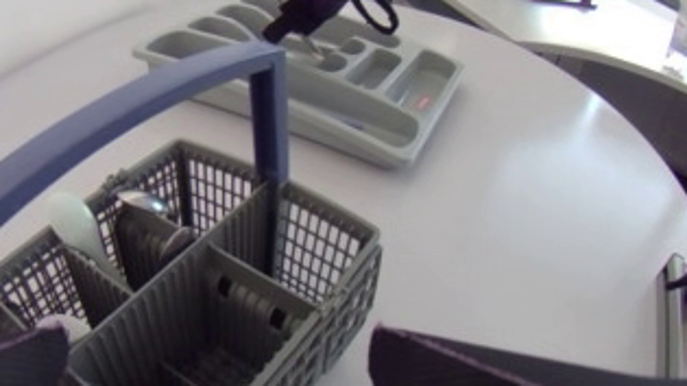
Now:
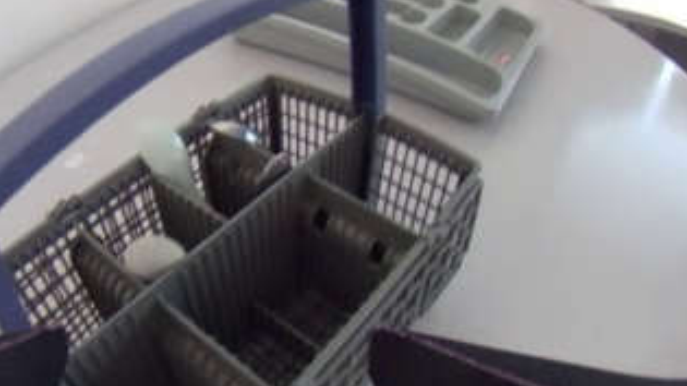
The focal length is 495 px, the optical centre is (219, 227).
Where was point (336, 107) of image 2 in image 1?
[242, 174]
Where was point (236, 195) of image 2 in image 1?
[145, 260]
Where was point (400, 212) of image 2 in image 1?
[305, 272]
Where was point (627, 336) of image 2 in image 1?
hidden
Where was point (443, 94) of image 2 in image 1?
[358, 144]
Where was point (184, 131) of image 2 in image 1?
[93, 201]
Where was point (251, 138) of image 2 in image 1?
[158, 206]
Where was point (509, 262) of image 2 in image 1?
[419, 312]
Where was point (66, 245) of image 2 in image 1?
out of view
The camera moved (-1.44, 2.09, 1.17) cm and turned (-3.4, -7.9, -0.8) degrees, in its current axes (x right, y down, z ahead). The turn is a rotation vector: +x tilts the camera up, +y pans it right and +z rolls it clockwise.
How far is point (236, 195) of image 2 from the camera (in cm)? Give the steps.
In image 1: (145, 260)
Lens distortion: small
Without the rotation = (145, 260) rotated by (3.4, 7.9, 0.8) degrees = (214, 230)
Parallax in y = 230 − 195 = 35 px
Pixels from centre = 230 − 227 = 3 px
Depth = (focal length × move down − pixels from centre × move ahead) ÷ parallax = (495 × 2.09 − 3 × 1.17) ÷ 35 = (1034.55 − 3.51) ÷ 35 = 1031.04 ÷ 35 = 29.5 cm
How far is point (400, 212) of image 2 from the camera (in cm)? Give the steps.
In image 1: (305, 272)
Lens distortion: too large to triangulate
Estimated depth ≈ 29.3 cm
